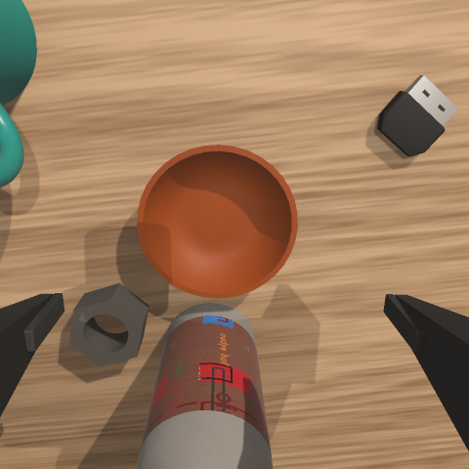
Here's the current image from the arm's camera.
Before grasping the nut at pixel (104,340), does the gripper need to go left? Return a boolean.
True

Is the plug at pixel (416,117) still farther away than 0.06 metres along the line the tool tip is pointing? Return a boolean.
True

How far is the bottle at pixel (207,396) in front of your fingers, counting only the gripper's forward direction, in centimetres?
3.0 centimetres.

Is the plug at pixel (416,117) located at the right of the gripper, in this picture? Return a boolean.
True

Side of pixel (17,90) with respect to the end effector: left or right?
Left, judging by the image.

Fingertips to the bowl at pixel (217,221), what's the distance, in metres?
roughly 0.107 metres

